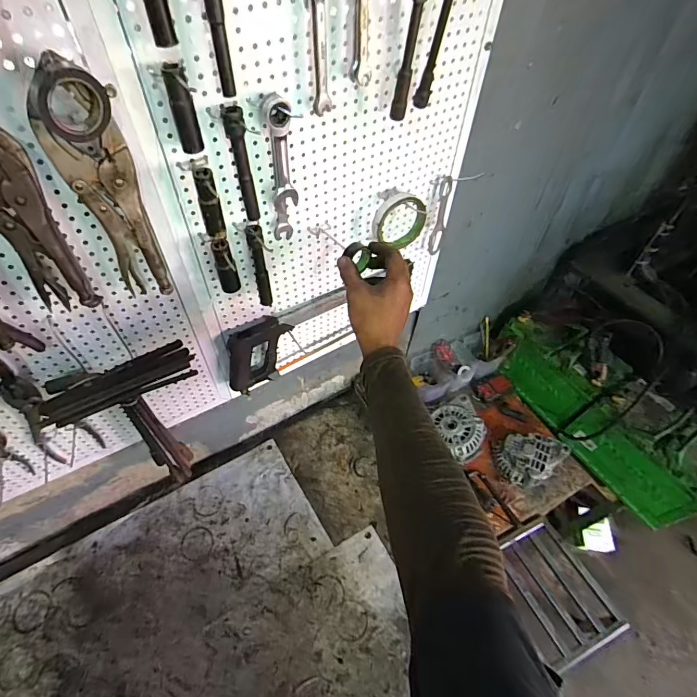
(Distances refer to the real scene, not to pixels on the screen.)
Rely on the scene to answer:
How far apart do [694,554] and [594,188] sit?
134.6 centimetres

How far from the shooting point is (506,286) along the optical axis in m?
1.25

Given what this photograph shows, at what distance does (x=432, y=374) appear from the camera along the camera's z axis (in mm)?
1274

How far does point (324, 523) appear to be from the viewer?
94.5 cm

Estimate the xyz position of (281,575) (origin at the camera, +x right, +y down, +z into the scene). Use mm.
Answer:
(-146, 477, 871)

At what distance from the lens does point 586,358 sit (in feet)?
3.79

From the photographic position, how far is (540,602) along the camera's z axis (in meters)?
1.22

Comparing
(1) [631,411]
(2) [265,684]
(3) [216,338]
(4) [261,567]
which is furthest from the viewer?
(1) [631,411]

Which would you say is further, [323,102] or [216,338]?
[216,338]

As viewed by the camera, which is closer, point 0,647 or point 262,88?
point 262,88

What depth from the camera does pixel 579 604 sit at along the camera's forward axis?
1.24 meters

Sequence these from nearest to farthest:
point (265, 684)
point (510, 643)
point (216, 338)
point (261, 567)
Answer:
point (510, 643)
point (216, 338)
point (265, 684)
point (261, 567)

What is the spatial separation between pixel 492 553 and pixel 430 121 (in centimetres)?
57.8

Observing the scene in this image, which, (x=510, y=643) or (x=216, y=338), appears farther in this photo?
(x=216, y=338)

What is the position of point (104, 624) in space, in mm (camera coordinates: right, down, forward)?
(-492, 555, 803)

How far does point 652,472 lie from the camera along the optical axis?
3.570 feet

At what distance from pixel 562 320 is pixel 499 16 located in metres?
0.91

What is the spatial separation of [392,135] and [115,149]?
380 mm

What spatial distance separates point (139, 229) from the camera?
1.451 ft

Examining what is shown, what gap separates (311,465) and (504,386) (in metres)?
0.64

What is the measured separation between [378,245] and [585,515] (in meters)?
1.36

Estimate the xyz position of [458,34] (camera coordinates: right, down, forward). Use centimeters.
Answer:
(14.3, -41.8, 55.5)

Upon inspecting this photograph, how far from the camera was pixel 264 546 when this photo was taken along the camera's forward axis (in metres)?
0.91
